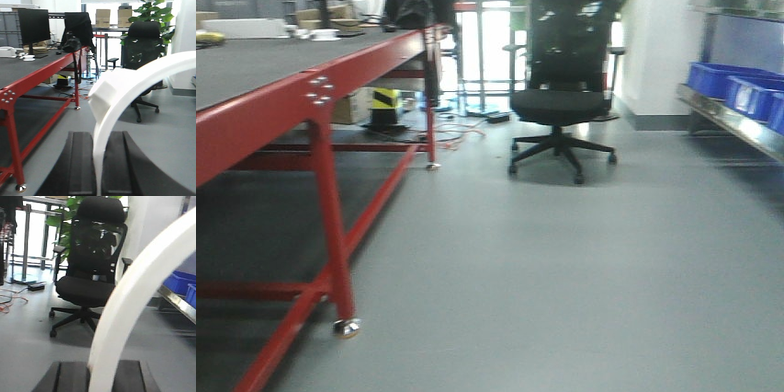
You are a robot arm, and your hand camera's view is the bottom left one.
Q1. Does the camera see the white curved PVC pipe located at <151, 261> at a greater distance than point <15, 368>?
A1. no

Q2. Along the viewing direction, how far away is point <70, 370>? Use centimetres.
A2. about 9.7 centimetres

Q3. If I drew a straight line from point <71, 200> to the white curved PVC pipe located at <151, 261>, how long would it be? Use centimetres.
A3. about 331.5 centimetres

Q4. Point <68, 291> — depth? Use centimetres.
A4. about 225.8 centimetres

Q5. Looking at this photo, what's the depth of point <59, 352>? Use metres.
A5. about 2.199 metres

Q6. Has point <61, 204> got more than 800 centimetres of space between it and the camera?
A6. no

